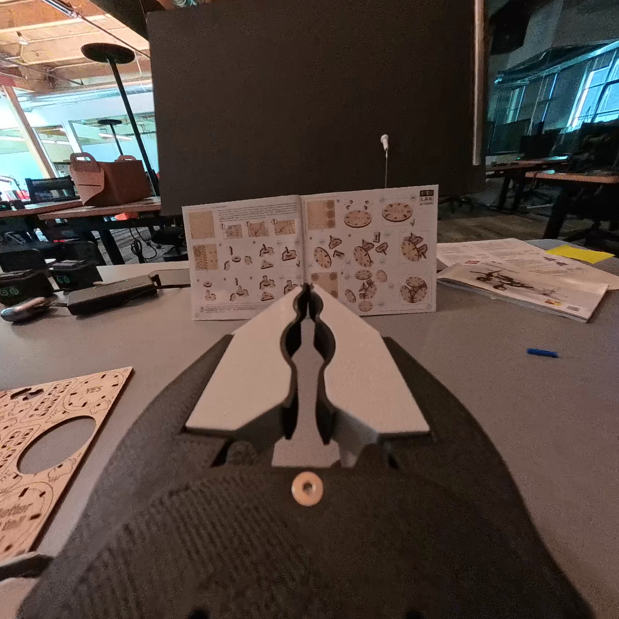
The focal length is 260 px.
> Depth estimate for the spot at <235, 228>, please. Give it in m.
About 0.373 m.
> Can you tell how far the spot at <465, 191> is from the camera? Give it in m.
About 0.353 m.
> quick q: the spot at <501, 24> farther from cam than the spot at <14, 327>?
Yes.
> From this vantage point, how far off is the spot at <112, 36>? Give it in m.
About 4.052 m.
